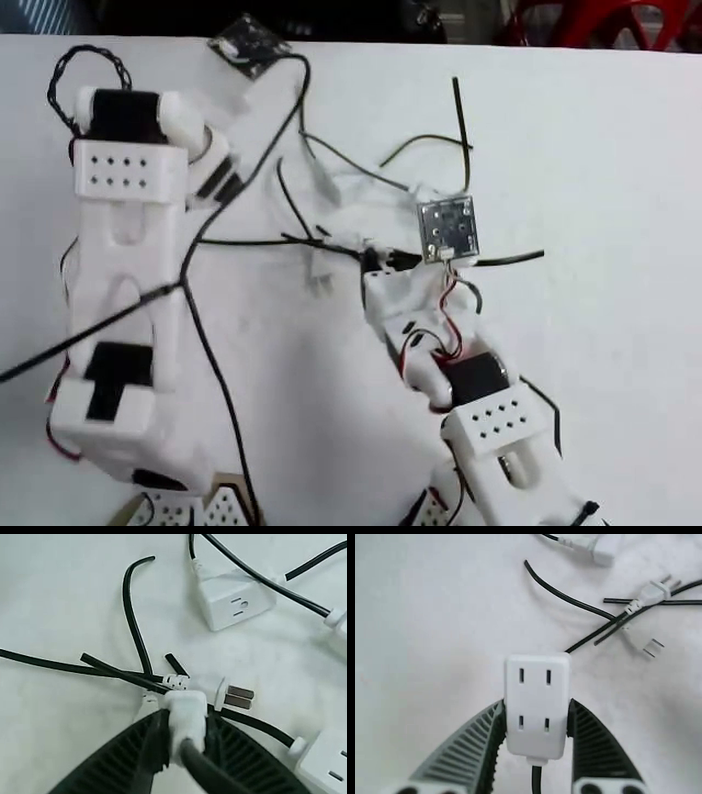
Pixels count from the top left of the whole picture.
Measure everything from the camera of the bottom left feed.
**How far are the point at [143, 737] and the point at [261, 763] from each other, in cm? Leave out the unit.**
3.6

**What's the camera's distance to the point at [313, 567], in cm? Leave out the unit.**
26.2

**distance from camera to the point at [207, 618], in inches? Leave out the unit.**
9.9

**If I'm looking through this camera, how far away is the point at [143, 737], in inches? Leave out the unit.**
4.7

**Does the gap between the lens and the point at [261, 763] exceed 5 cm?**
yes

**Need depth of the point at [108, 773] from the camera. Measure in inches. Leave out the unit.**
3.9

